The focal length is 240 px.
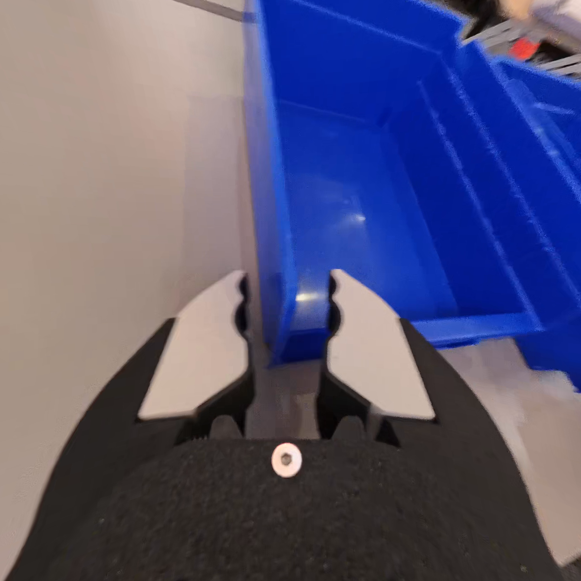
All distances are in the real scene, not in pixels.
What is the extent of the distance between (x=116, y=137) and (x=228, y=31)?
0.745 feet

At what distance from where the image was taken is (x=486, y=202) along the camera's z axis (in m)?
0.206

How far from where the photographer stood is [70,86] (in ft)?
0.667

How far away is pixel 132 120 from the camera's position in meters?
0.208

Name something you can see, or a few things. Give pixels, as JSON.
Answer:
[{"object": "empty blue bin", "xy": [270, 220]}]

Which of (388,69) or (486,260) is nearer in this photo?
(486,260)

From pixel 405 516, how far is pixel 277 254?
0.075 meters

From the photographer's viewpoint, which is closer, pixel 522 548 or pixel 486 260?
pixel 522 548

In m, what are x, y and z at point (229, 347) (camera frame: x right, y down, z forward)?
(-0.020, 0.019, 0.079)

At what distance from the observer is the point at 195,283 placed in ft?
0.562

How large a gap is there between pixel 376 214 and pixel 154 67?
0.262 m

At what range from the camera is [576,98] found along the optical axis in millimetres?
280

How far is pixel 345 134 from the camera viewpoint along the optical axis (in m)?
0.282

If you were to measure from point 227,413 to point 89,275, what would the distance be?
0.145 m

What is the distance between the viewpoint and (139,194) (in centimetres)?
18.5

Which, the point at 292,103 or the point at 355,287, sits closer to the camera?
the point at 355,287

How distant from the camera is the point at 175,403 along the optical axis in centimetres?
6.3

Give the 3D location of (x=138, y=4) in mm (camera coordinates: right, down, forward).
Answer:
(-167, -315, 269)
